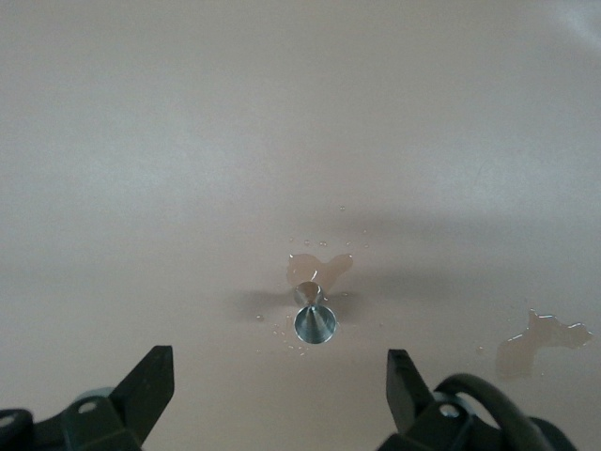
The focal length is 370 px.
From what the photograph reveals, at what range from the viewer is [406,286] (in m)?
0.537

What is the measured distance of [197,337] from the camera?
52.9cm

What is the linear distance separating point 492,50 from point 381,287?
0.373 meters

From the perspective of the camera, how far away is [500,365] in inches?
21.95

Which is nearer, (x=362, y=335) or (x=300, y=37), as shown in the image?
(x=300, y=37)

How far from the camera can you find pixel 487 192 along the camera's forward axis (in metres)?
0.530

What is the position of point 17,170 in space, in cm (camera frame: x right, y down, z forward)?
(-39.3, -8.1, 49.5)

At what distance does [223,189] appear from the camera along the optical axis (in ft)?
1.678

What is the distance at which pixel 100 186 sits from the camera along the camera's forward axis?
50.3 centimetres

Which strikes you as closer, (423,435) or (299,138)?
(423,435)

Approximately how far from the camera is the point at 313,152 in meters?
0.513

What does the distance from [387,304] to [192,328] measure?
287 millimetres

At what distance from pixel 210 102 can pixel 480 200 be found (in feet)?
1.345

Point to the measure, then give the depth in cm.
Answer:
[315, 320], 42.3 cm

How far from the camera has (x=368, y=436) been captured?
0.557 meters

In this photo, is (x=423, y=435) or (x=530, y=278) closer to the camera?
(x=423, y=435)

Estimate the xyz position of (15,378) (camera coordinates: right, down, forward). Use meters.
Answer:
(-0.416, 0.215, 0.523)

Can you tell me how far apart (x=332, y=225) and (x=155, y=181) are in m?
0.257
